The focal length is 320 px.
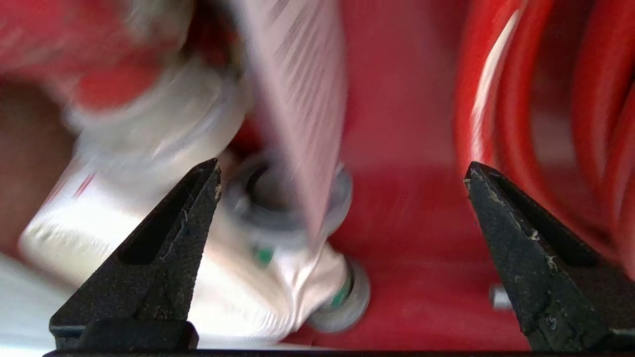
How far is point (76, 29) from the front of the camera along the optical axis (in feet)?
0.390

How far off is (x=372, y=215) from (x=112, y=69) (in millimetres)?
311

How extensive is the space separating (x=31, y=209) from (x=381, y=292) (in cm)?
41.0

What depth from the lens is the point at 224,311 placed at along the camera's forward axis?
300 millimetres

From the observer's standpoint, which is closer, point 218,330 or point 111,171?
point 111,171

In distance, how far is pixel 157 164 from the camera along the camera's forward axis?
174 millimetres

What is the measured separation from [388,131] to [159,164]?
0.615 ft

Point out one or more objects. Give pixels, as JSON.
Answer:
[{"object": "blurred card", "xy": [302, 99]}]

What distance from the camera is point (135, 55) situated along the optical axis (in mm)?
139

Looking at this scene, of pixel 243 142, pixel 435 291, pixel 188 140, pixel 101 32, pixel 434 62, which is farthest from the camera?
pixel 435 291

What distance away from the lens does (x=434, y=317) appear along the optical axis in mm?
431

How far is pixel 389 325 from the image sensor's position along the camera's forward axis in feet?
1.439

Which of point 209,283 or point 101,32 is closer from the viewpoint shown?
point 101,32

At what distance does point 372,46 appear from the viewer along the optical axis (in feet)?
0.741

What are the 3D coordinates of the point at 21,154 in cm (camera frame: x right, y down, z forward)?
(-25.3, -2.0, 26.9)

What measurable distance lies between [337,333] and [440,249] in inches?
7.19

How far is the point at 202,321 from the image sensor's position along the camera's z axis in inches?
12.59

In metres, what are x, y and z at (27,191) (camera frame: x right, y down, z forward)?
(-0.251, 0.011, 0.271)
